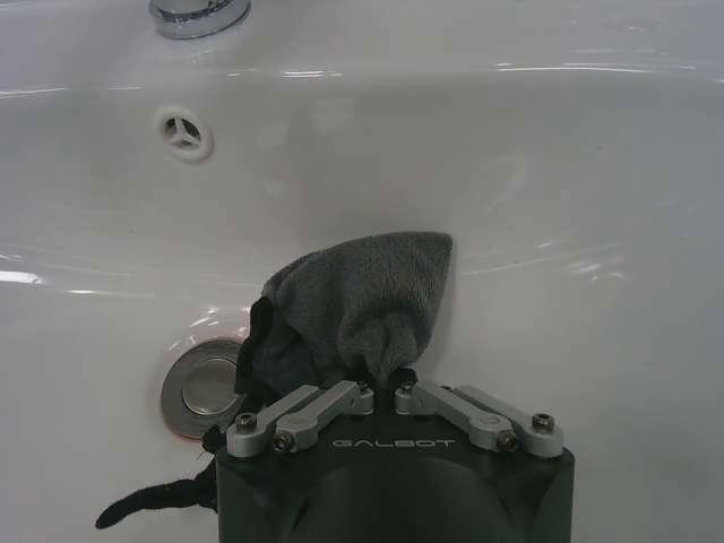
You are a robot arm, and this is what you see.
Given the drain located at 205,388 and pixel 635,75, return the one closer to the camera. pixel 635,75
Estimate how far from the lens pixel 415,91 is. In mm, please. about 175 mm
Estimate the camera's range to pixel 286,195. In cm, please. about 22 cm
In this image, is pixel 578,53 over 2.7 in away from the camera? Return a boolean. true
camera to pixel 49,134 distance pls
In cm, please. about 22 cm
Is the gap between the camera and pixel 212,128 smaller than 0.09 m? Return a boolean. false
